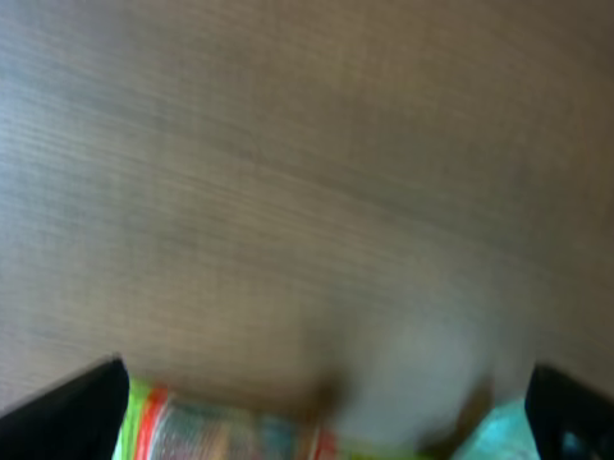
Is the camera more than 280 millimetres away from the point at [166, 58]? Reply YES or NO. NO
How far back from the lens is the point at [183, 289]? 190 millimetres
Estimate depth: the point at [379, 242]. 203 millimetres
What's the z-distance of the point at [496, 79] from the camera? 208 millimetres
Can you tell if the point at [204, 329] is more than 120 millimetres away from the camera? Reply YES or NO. YES
